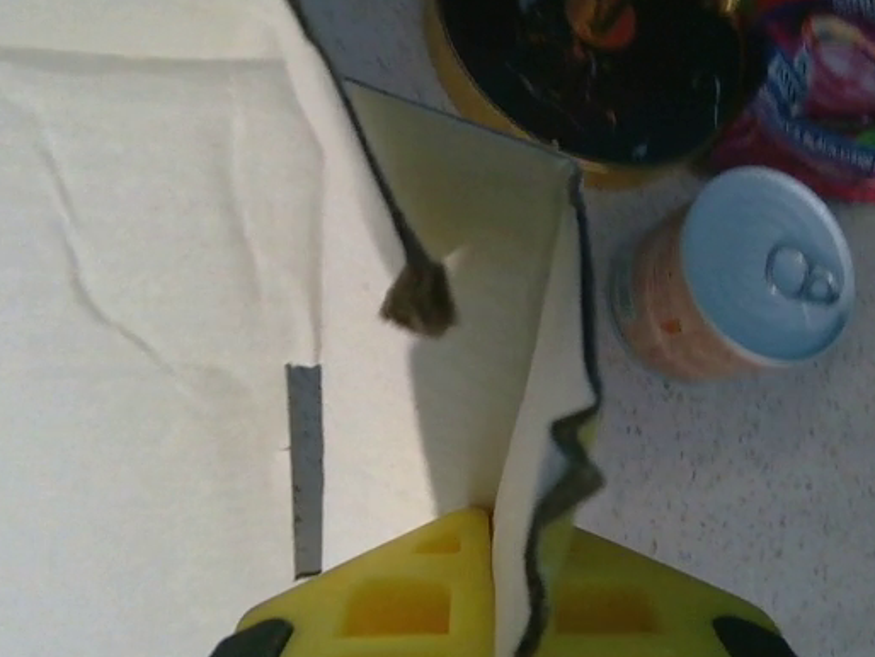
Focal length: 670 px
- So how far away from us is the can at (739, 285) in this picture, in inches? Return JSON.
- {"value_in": 9.5}
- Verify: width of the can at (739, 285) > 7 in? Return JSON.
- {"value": false}
